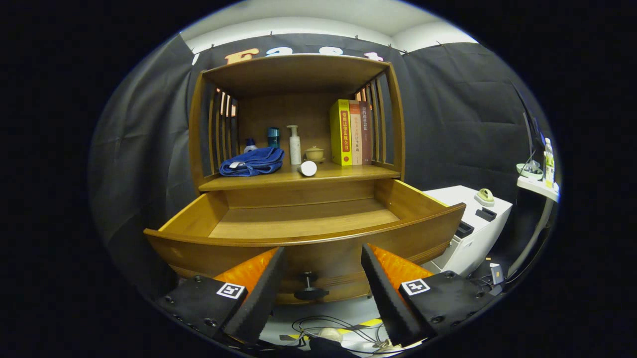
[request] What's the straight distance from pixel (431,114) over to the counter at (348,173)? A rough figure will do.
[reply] Estimated: 112 centimeters.
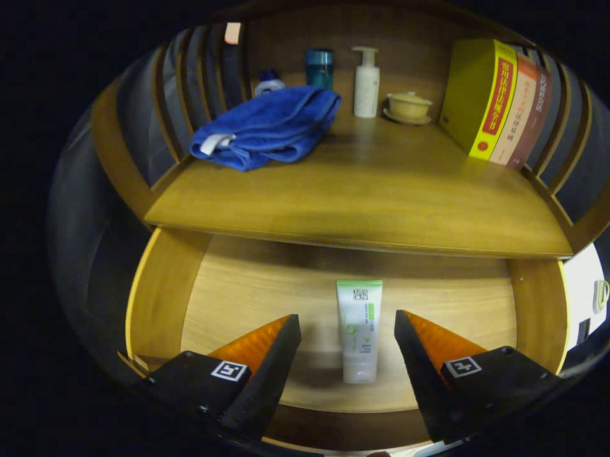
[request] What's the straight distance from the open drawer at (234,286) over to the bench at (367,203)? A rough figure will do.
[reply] Estimated: 20 centimeters.
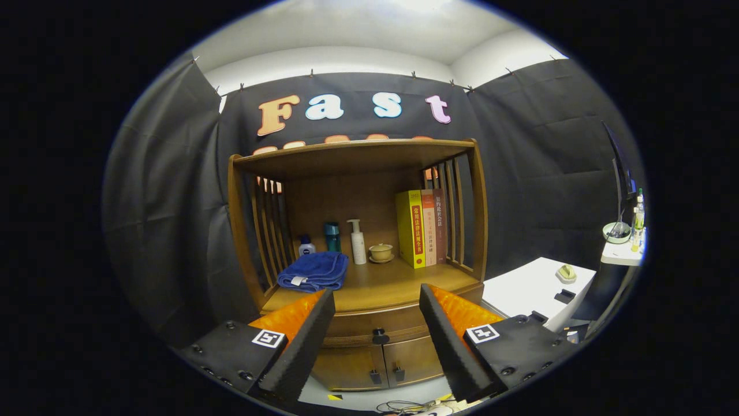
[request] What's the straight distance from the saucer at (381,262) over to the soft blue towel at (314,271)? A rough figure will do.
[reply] Estimated: 26 centimeters.
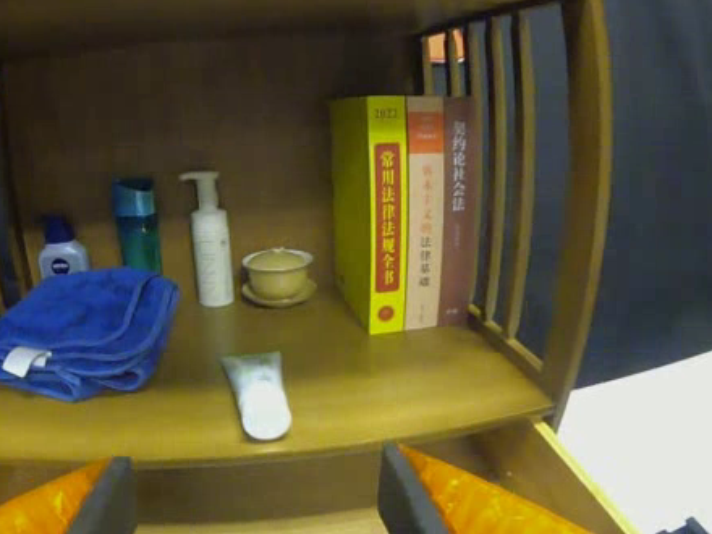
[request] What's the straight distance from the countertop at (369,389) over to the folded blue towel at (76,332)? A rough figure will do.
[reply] Estimated: 28 centimeters.
